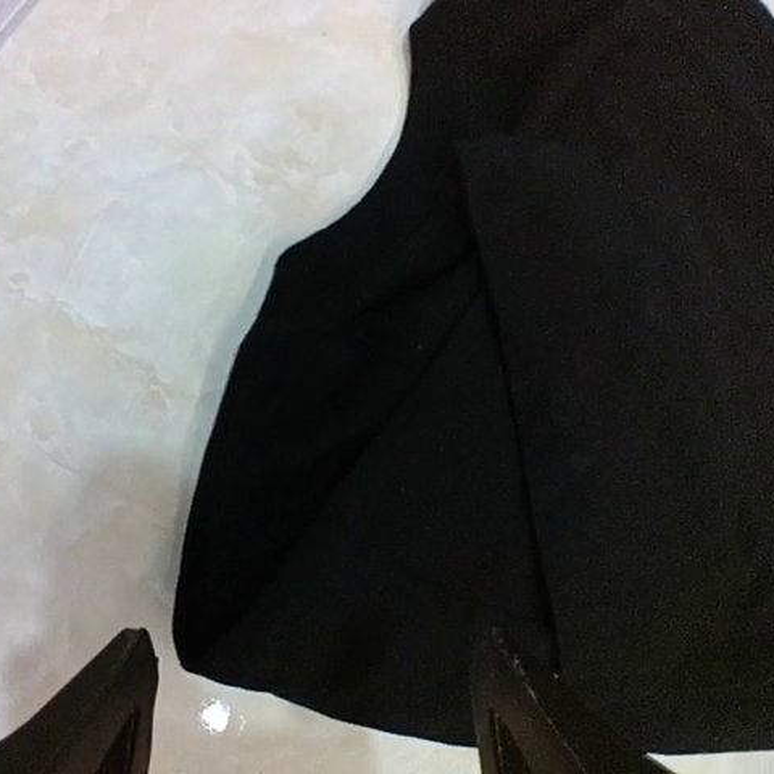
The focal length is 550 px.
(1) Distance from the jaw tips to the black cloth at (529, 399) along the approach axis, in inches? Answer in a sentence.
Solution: In the gripper's forward direction, the gap from the tips to the black cloth at (529, 399) measures 3.5 in.
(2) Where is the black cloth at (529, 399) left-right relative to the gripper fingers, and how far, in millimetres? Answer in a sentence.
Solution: The lateral shift required before the jaws line up with the black cloth at (529, 399) is 70 mm right.
